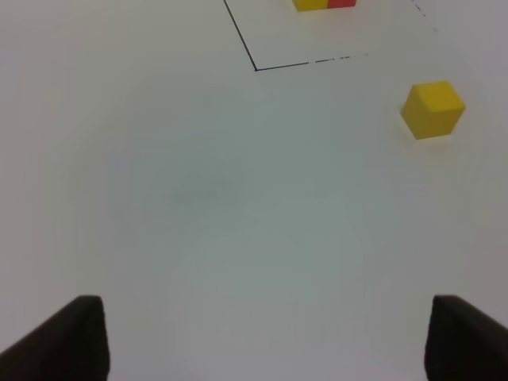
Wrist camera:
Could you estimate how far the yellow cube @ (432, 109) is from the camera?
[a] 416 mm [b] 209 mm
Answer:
a
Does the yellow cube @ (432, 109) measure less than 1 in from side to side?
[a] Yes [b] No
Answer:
b
